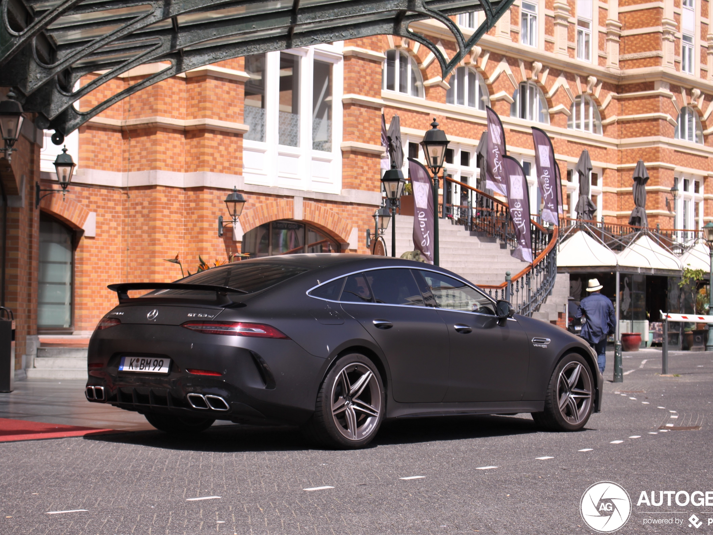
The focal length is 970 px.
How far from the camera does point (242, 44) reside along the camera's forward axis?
39.6 ft

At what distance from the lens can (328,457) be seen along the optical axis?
6.86 m

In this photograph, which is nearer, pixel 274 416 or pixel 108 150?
pixel 274 416

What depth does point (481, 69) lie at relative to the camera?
34.8 m

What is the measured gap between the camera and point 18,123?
11.0m

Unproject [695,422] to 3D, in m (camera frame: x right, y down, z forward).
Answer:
(3.38, 1.55, 9.64)

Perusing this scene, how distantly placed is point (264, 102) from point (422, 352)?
1319cm

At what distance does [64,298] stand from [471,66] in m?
20.1

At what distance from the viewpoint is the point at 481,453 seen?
7208mm

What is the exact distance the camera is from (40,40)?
40.2 ft

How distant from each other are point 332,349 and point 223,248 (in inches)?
478

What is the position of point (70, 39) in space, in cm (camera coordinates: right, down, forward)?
(-380, -303, 1297)

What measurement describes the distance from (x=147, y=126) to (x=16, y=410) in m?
9.87

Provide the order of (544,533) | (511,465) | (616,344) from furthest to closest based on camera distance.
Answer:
(616,344), (511,465), (544,533)

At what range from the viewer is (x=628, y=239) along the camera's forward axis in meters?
30.6

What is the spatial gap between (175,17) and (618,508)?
8.00m

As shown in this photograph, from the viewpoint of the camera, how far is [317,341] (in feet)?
23.0

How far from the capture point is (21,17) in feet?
37.7

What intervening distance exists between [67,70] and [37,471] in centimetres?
855

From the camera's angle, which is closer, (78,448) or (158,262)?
(78,448)

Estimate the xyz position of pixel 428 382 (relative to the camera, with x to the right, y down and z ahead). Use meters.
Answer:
(0.58, 0.92, 7.74)

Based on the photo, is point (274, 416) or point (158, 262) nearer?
point (274, 416)

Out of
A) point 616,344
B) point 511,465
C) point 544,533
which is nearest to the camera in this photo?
point 544,533
